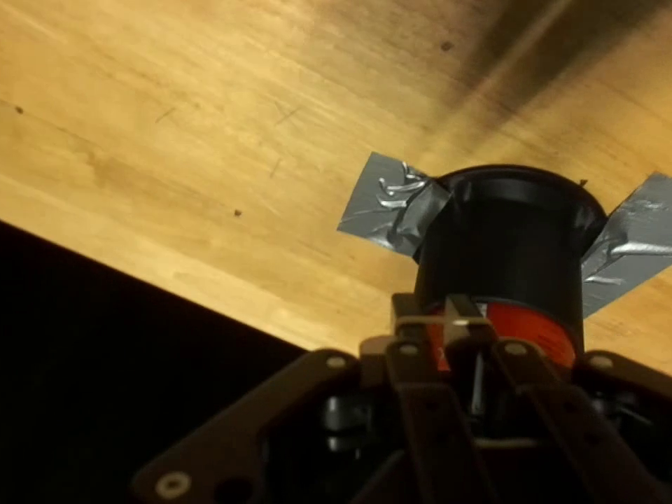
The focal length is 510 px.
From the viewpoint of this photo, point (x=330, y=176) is 27.5 cm away.
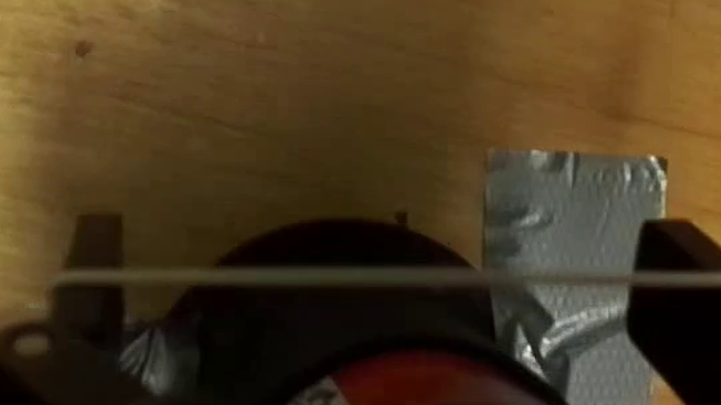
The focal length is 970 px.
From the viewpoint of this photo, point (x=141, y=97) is 24.0 cm away.
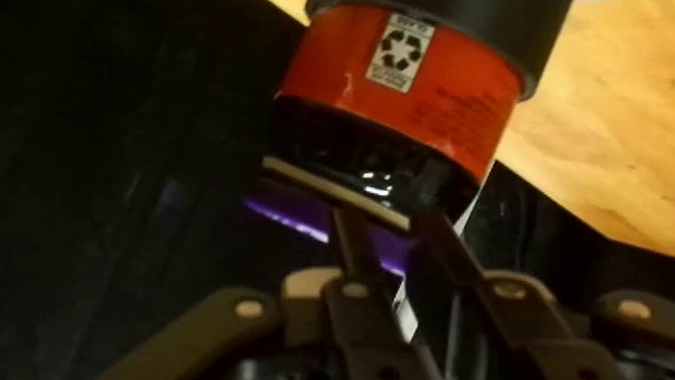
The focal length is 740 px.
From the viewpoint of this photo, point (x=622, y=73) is 40.0 cm away.
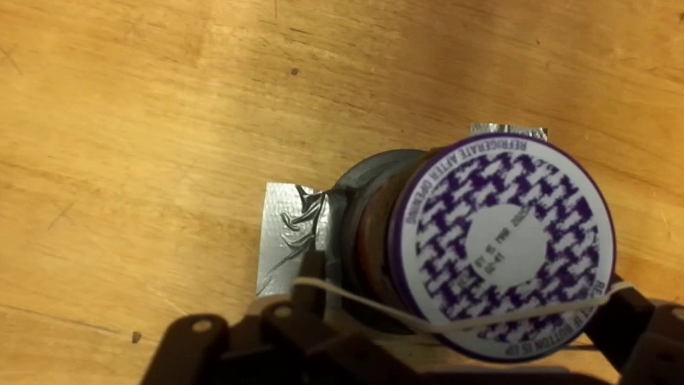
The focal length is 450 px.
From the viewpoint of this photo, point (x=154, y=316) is 24.8 cm away.
